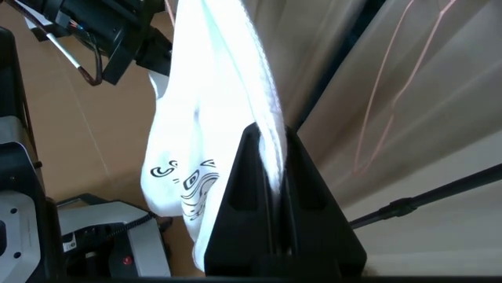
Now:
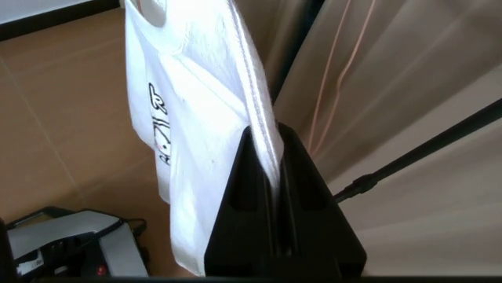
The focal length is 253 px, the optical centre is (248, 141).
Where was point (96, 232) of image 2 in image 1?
[125, 223]
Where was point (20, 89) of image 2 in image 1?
[71, 82]
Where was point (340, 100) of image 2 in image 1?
[378, 118]
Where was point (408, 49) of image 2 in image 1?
[461, 72]
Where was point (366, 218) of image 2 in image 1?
[395, 242]
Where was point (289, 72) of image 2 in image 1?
[326, 85]
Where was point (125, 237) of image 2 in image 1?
[152, 231]
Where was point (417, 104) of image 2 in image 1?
[466, 130]
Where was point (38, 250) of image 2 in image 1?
[73, 233]
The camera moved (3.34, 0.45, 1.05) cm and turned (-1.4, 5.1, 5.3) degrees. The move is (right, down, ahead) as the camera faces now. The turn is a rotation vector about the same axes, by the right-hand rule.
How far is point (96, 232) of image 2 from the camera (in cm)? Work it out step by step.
In image 1: (125, 223)
Lens distortion: small
Without the rotation = (125, 223) rotated by (1.4, -5.1, -5.3) degrees = (105, 232)
Parallax in x = 105 - 96 = 9 px, too small to triangulate
Depth by eye: about 95.5 cm
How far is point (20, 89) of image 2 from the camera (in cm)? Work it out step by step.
In image 1: (71, 82)
Lens distortion: small
Without the rotation = (71, 82) rotated by (1.4, -5.1, -5.3) degrees = (28, 90)
Parallax in x = 28 - 20 = 8 px, too small to triangulate
Depth by eye: about 128.1 cm
